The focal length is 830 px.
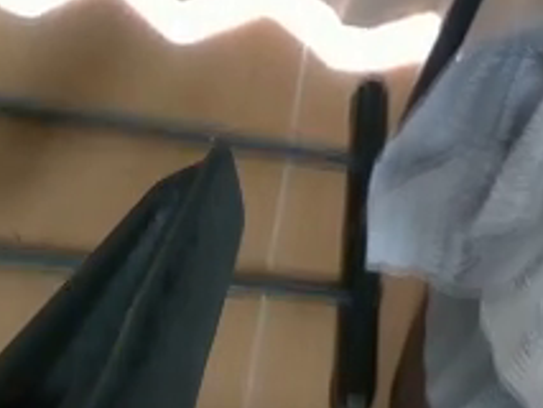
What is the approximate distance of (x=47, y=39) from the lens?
85.9 cm

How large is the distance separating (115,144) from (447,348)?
387 mm

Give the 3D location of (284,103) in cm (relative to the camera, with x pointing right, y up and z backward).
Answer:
(1.7, 10.3, -87.0)

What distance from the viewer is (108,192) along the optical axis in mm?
808

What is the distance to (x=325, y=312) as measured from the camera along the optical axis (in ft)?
2.635

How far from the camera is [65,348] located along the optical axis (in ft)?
0.373

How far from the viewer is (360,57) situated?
0.908 m

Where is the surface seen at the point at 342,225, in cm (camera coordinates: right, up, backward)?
(7.3, -2.2, -83.1)

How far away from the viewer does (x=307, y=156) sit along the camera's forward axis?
0.845 m

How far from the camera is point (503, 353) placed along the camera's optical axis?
1.623 ft

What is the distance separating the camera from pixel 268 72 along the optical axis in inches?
34.71

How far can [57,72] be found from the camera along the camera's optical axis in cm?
84.7

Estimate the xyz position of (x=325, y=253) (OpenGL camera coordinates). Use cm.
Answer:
(5.5, -4.9, -81.8)
